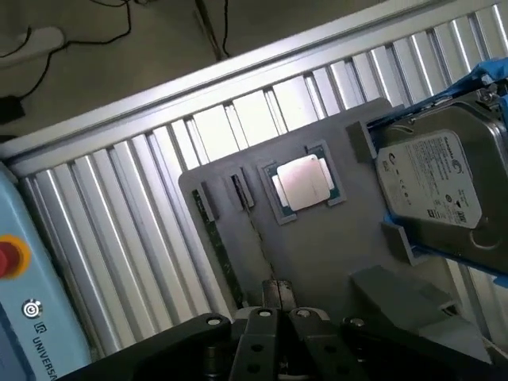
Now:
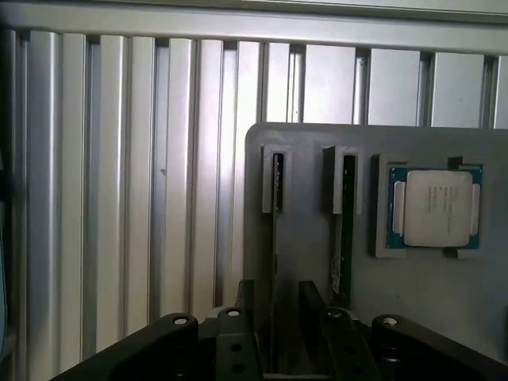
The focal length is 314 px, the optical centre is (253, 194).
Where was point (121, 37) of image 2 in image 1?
[86, 156]
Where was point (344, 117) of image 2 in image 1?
[232, 148]
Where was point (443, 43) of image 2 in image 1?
[274, 78]
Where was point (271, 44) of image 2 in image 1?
[172, 124]
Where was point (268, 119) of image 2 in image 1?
[188, 168]
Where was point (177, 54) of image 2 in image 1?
[121, 153]
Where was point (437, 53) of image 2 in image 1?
[273, 85]
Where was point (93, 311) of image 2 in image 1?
[134, 320]
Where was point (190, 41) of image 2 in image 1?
[125, 142]
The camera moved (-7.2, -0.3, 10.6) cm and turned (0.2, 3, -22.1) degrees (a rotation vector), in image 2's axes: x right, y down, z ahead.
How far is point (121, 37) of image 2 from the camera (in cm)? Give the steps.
In image 1: (86, 156)
Lens distortion: small
Corrected for the turn = (86, 156) rotated by (-0.2, -3, 22.1) degrees = (92, 91)
Parallax in y = 91 - 37 = 54 px
Pixels from centre = 91 - 194 = -103 px
Depth = (focal length * move down - pixels from centre * move ahead) / parallax = (314 * (-0.3) - (-103) * 10.6) / 54 = (-94.2 - (-1091.8)) / 54 = 997.6 / 54 = 18.5 cm
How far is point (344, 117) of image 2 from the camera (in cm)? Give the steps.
In image 1: (232, 148)
Lens distortion: small
Corrected for the turn = (232, 148) rotated by (-0.2, -3, 22.1) degrees = (235, 141)
Parallax in x = 235 - 344 = -109 px
Pixels from centre = 235 - 253 = -18 px
Depth = (focal length * move right - pixels from centre * move ahead) / parallax = (314 * (-7.2) - (-18) * 10.6) / (-109) = (-2260.8 - (-190.8)) / (-109) = -2070 / (-109) = 19.0 cm
